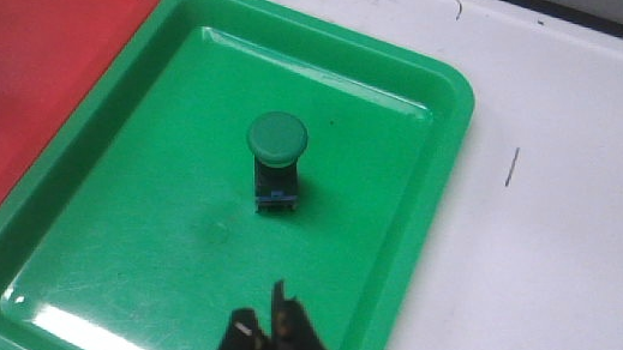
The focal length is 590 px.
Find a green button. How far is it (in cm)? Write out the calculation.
Pixel: (276, 133)
Opposite edges: (257, 118), (297, 158)
Size in pixels = √((297 − 257)² + (158 − 118)²) = 57 px
True size ≈ 3.7 cm
Depth = focal length × true size ÷ size in pixels = 590 × 3.7 ÷ 57 = 38.3 cm
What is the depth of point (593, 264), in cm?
41.0
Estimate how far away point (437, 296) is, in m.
0.40
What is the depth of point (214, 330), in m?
0.38
